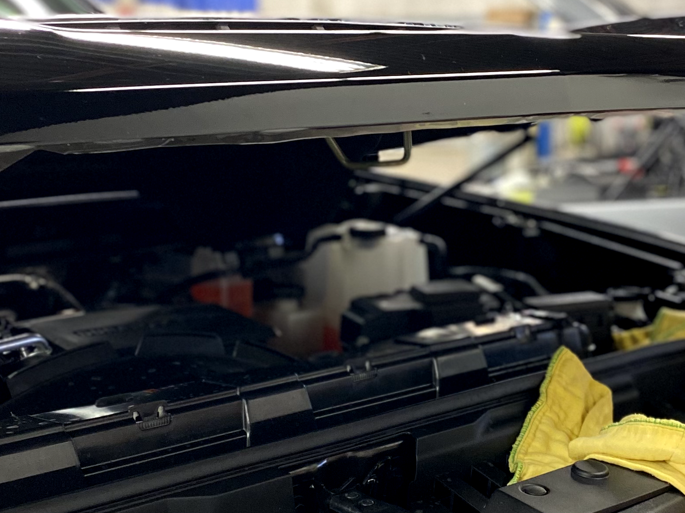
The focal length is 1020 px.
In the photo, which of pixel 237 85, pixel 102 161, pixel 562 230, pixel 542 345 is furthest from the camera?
pixel 562 230

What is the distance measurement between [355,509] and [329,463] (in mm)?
78

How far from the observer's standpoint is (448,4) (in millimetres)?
17849

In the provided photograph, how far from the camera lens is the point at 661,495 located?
1.04 meters

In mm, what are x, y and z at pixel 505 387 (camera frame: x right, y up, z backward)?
(206, -166, -1282)

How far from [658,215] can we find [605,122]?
1023cm

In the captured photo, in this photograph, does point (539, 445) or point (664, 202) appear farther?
point (664, 202)

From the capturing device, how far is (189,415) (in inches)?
43.5

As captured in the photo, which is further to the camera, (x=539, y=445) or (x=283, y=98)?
(x=539, y=445)

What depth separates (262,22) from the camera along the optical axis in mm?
1134

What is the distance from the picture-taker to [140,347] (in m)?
1.40

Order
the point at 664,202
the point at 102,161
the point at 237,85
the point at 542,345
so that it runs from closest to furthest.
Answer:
the point at 237,85 → the point at 542,345 → the point at 102,161 → the point at 664,202

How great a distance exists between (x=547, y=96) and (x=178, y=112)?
0.40 m

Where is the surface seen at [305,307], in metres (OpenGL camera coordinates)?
(-0.06, -0.09, -1.84)

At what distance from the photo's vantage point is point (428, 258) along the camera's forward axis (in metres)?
2.06

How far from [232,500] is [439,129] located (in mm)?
525

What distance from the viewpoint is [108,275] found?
1.93 metres

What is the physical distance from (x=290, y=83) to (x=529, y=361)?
0.61m

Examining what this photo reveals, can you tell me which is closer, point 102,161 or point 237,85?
point 237,85

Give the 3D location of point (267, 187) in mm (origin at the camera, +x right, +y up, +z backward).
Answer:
(-142, 133, -1983)

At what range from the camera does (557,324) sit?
1488mm

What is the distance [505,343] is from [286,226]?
0.81 meters

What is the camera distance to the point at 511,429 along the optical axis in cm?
126
